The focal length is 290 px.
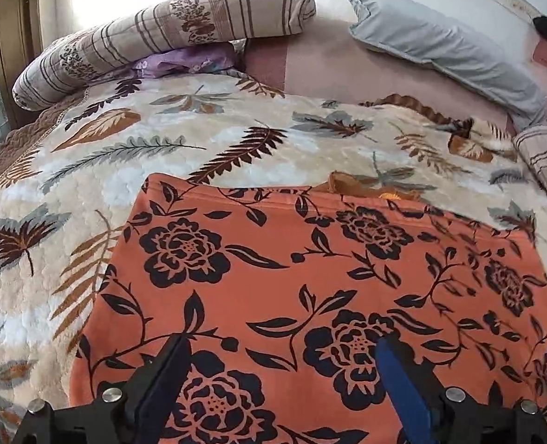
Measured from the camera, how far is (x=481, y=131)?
21.16 inches

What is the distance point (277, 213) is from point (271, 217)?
0.010 m

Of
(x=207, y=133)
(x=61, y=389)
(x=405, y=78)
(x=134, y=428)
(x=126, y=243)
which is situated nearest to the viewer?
(x=134, y=428)

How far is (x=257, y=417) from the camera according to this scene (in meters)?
0.132

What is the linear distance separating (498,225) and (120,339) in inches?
19.67

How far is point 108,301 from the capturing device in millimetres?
171

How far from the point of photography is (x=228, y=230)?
245 mm

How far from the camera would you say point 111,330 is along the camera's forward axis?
6.21 inches

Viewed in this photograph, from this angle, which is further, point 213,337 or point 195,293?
point 195,293

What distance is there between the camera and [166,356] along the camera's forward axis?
3.35 inches

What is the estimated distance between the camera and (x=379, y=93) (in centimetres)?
58.4

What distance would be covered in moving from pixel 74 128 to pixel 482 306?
2.237 feet

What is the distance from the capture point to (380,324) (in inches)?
7.23

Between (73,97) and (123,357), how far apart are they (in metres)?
0.684

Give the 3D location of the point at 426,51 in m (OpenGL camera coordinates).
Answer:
(0.322, 0.387, -0.476)

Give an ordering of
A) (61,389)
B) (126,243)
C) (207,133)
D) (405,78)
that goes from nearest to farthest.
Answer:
(61,389)
(126,243)
(207,133)
(405,78)

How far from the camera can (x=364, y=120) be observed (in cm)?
51.9

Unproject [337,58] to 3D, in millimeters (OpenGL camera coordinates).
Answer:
(140, 380, -564)

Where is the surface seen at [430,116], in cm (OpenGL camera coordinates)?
(35.4, 25.6, -55.5)

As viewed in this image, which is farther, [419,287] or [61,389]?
[419,287]

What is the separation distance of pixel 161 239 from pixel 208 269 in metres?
0.052

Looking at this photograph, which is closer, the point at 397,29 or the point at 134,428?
the point at 134,428

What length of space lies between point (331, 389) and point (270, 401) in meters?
0.038
